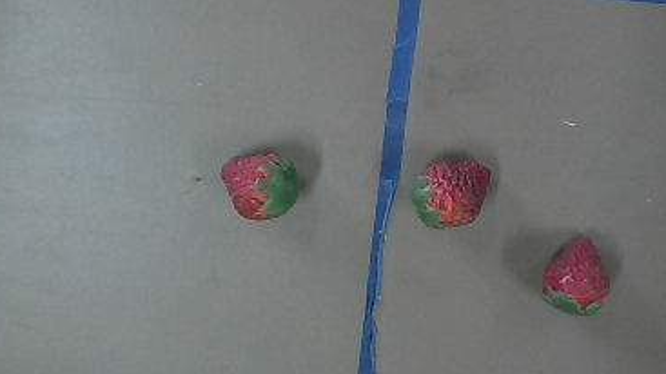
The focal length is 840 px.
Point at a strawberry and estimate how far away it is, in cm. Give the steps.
Pixel: (264, 178)
Edge pixels: (231, 195), (297, 173)
Size in pixels = sqrt((297 - 231)^2 + (195 - 173)^2) = 70 px
True size: about 3.1 cm
Distance from the camera = focal length * true size / size in pixels = 840 * 3.1 / 70 = 37.2 cm
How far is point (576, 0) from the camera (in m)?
0.39
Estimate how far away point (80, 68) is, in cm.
39.4
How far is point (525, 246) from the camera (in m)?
0.42
